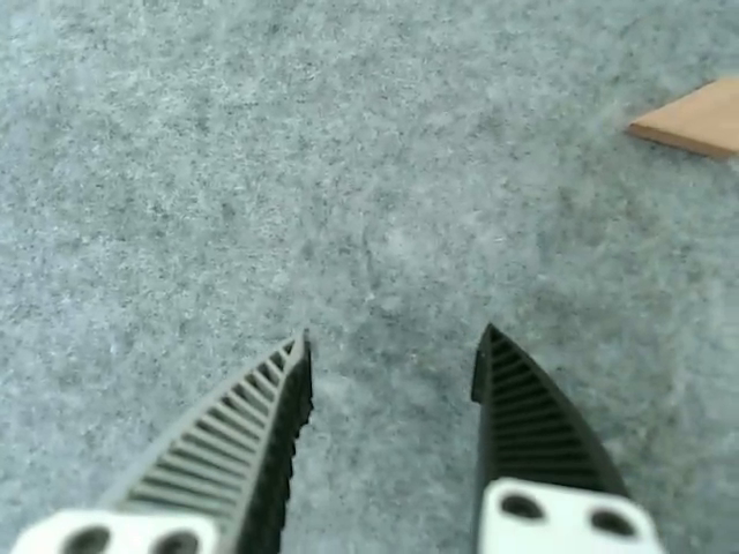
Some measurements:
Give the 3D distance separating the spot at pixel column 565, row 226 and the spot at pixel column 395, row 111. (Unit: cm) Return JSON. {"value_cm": 6.5}
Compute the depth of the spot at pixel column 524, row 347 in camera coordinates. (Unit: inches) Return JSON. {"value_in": 6.0}
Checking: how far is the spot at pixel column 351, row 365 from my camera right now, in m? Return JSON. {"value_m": 0.157}
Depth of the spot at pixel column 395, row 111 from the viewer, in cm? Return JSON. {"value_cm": 16.9}
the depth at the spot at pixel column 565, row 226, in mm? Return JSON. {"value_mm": 157}
